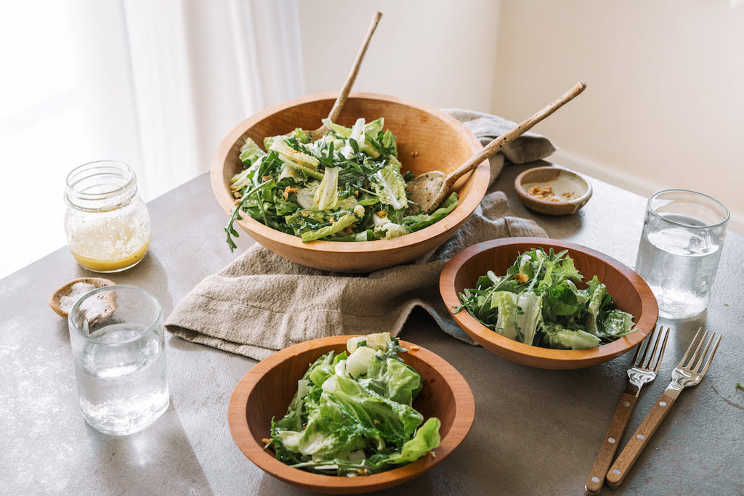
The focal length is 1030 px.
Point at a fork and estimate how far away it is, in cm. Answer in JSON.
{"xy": [665, 404], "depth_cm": 93.6}
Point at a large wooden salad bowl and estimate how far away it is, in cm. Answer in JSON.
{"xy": [413, 153], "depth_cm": 121.0}
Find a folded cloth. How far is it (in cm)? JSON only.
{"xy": [344, 300], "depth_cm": 103.0}
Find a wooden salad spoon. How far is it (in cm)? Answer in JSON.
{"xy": [442, 184], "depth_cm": 110.4}
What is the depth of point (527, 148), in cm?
130.0
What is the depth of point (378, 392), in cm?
88.4
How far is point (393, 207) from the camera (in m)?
1.068
